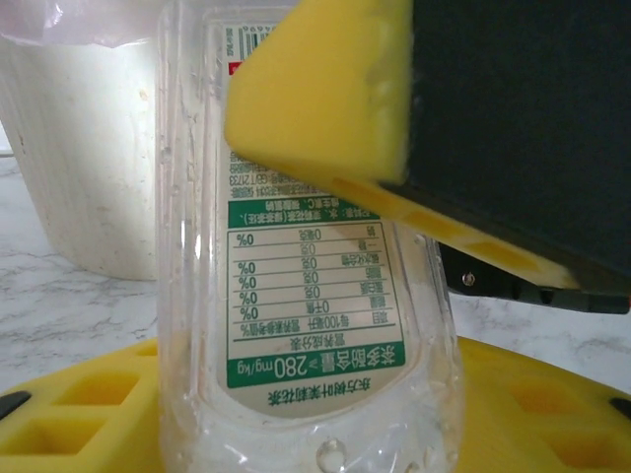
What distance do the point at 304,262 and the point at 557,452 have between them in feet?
0.160

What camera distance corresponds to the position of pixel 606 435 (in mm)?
57

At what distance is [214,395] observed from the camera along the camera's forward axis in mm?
66

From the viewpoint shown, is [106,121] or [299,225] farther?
[106,121]

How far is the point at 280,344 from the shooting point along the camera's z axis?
0.069 m

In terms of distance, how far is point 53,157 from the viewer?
278 mm

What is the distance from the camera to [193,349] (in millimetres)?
70

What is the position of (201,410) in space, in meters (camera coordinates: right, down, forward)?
(-0.019, 0.030, 0.065)

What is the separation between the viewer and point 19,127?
27.1cm

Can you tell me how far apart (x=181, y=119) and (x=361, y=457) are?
0.238 feet

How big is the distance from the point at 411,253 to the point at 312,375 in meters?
0.029

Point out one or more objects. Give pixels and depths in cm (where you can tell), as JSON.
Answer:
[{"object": "bin", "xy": [79, 148], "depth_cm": 26.8}, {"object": "clear bottle", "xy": [297, 325]}]

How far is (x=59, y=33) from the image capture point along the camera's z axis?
212 millimetres

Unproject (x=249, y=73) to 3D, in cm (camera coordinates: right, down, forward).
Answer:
(-1.1, -2.8, 6.8)

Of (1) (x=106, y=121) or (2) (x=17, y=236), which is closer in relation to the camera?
(1) (x=106, y=121)

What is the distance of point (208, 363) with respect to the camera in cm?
6.8

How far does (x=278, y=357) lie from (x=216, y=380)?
0.038ft

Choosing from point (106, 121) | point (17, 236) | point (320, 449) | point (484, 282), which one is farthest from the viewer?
point (17, 236)
